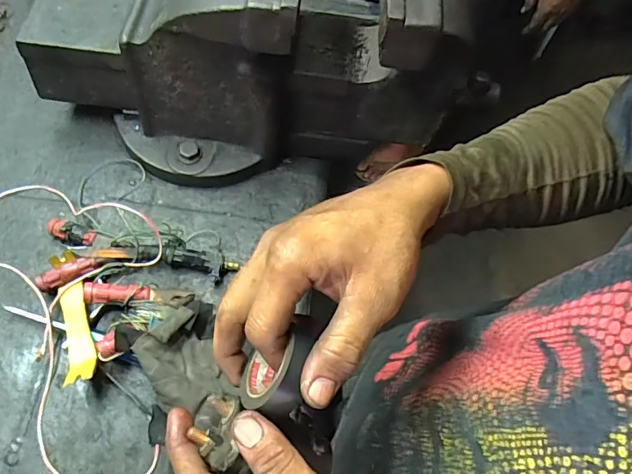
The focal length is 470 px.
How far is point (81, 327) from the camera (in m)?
0.51
